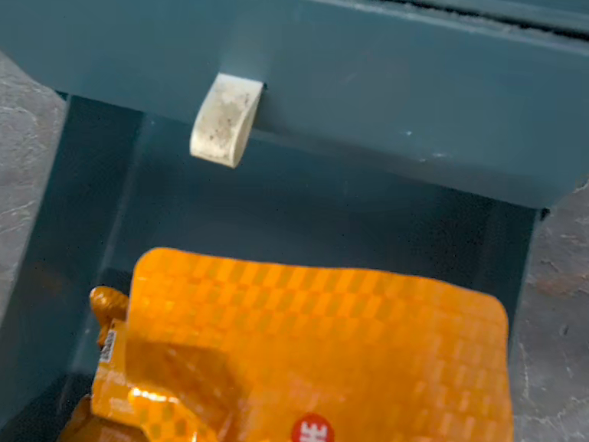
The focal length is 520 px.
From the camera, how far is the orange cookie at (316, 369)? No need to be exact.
The orange cookie at (316, 369) is at a depth of 86 mm.

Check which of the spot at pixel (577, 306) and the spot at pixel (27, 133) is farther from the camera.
Between the spot at pixel (577, 306) and the spot at pixel (27, 133), the more distant from the lens is the spot at pixel (27, 133).

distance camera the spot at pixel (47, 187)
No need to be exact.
The camera sees the spot at pixel (47, 187) at a depth of 212 mm.

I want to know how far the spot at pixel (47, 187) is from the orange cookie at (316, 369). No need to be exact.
Measured point to point, the spot at pixel (47, 187) and the orange cookie at (316, 369) are 169 mm apart.

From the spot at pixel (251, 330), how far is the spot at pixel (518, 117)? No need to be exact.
In the real scene, the spot at pixel (251, 330) and the spot at pixel (518, 117) are separated by 81 mm, point to point.

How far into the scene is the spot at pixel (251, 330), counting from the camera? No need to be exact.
In this image, the depth of the spot at pixel (251, 330) is roughly 87 mm.

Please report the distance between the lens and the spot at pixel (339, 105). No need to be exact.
The camera sees the spot at pixel (339, 105) at a depth of 145 mm.

